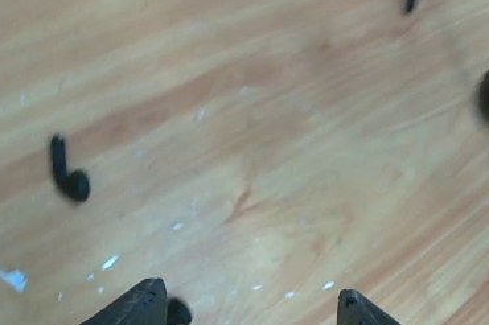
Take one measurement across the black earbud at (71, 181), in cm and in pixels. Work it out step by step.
Actual span ≈ 2.8 cm
Edge pixels: (50, 147), (84, 200)
Apparent span = √((84 − 50)² + (200 − 147)²) = 63 px
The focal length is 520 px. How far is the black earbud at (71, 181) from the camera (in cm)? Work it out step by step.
Distance from the camera = focal length × actual span ÷ apparent span = 520 × 2.8 ÷ 63 = 23.1 cm
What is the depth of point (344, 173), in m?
0.31
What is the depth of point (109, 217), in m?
0.24
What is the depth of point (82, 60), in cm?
24.1
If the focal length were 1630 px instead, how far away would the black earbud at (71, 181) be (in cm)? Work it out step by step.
Distance from the camera = focal length × actual span ÷ apparent span = 1630 × 2.8 ÷ 63 = 72.4 cm
